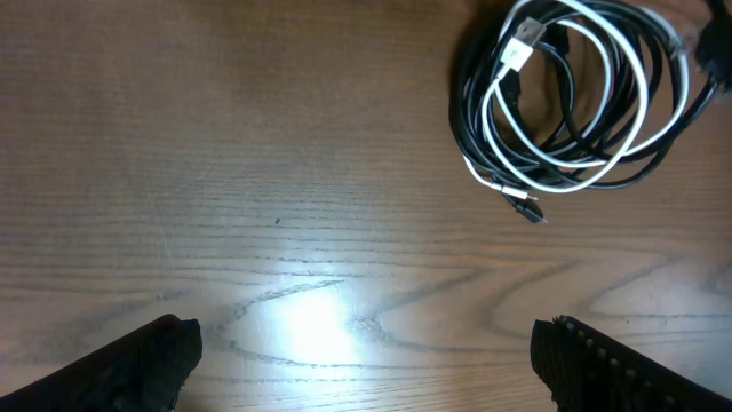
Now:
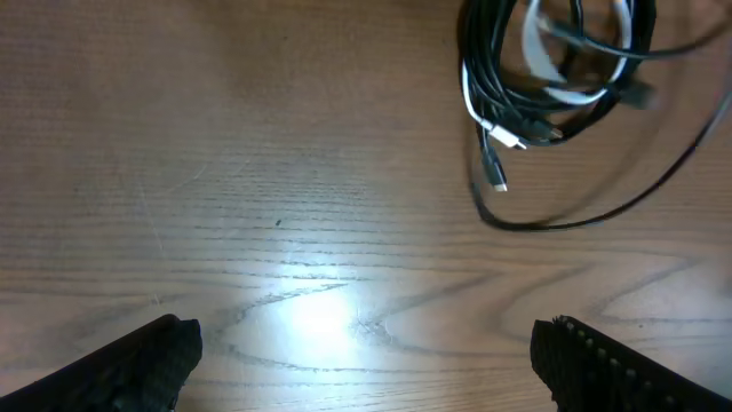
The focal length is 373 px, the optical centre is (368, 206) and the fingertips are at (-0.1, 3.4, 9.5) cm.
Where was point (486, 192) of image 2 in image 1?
[477, 192]
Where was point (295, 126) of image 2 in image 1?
[293, 130]
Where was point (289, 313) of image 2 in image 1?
[288, 309]
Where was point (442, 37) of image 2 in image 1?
[429, 47]
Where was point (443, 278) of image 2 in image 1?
[435, 275]
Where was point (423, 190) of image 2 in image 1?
[415, 190]
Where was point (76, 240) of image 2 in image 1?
[85, 238]
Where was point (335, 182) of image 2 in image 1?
[331, 182]
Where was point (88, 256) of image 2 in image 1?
[97, 254]
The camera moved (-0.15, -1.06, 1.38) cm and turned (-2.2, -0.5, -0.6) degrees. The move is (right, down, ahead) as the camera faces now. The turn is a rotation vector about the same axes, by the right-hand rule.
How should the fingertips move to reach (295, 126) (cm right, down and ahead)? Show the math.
Match in image 1: (293, 130)
Lens distortion: small
With the camera's turn undone = (293, 130) rotated by (2.2, 0.5, 0.6) degrees = (297, 114)
Parallax in y = 114 - 126 = -12 px
Pixels from centre = 114 - 206 = -92 px
Depth = (focal length × move down - pixels from centre × move ahead) / parallax = (373 × (-1.06) - (-92) × 1.38) / (-12) = (-395.38 - (-126.96)) / (-12) = -268.42 / (-12) = 22.4 cm
Right of the camera = (x - centre x) × depth / focal length = (295 - 368) × 22.4 / 373 = -4.4 cm
Down from the camera = (y - centre y) × depth / focal length = (126 - 206) × 22.4 / 373 = -4.8 cm
From the fingertips = (right, down, depth) - fingertips = (-4.4, -4.8, 22.4) - (-0.1, 3.4, 9.5) = (-4.3, -8.2, 12.9) cm
Would closing now pinch that exact spot? no
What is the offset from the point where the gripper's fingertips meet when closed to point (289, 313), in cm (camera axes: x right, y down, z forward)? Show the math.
Match in image 1: (288, 309)
Lens distortion: small
With the camera's turn undone = (288, 309) rotated by (2.2, 0.5, 0.6) degrees = (291, 293)
Parallax in y = 293 - 313 = -20 px
Pixels from centre = 293 - 206 = 87 px
Depth = (focal length × move down - pixels from centre × move ahead) / parallax = (373 × (-1.06) - 87 × 1.38) / (-20) = (-395.38 - 120.06) / (-20) = -515.44 / (-20) = 25.8 cm
Right of the camera = (x - centre x) × depth / focal length = (289 - 368) × 25.8 / 373 = -5.5 cm
Down from the camera = (y - centre y) × depth / focal length = (313 - 206) × 25.8 / 373 = 7.4 cm
From the fingertips = (right, down, depth) - fingertips = (-5.5, 7.4, 25.8) - (-0.1, 3.4, 9.5) = (-5.4, 4.0, 16.3) cm
Would closing now pinch that exact spot? no
